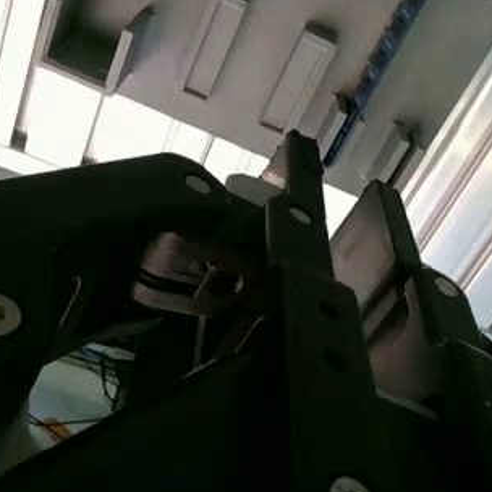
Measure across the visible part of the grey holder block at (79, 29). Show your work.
True span ≈ 4.1 cm
Edge pixels: (45, 13), (133, 54)
Span in the image = sqrt((133 - 45)^2 + (54 - 13)^2) = 97 px
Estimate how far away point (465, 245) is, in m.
0.393
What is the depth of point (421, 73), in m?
0.329
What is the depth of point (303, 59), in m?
0.316
